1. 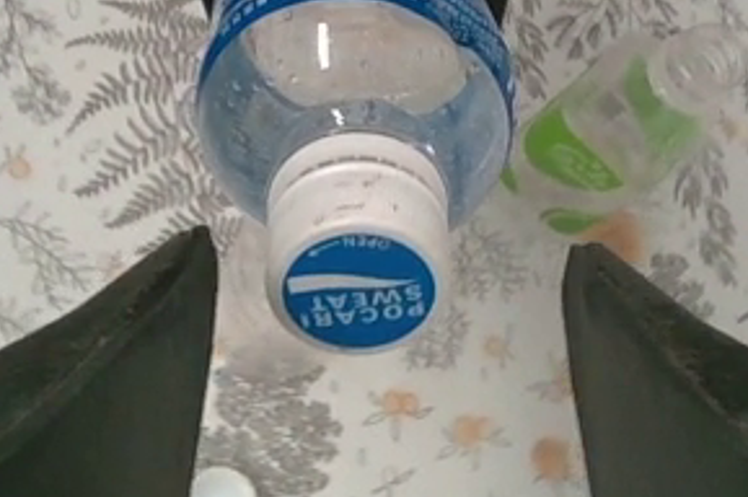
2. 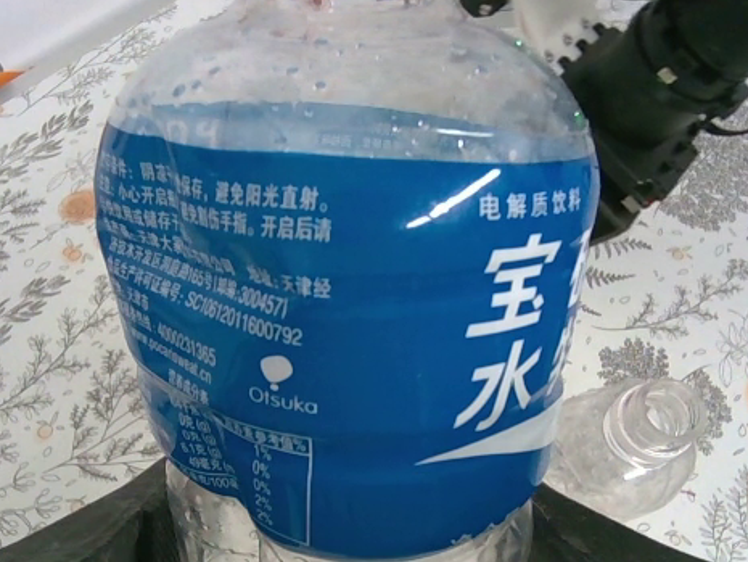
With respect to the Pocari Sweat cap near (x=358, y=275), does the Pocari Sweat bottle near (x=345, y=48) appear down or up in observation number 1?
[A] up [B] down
A
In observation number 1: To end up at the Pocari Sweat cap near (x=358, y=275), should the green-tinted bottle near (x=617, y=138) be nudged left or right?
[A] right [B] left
B
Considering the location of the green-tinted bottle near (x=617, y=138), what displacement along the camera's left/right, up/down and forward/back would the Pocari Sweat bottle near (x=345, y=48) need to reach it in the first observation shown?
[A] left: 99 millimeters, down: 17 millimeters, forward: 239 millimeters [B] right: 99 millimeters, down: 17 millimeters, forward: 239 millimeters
B
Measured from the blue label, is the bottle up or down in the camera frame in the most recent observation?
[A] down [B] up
B
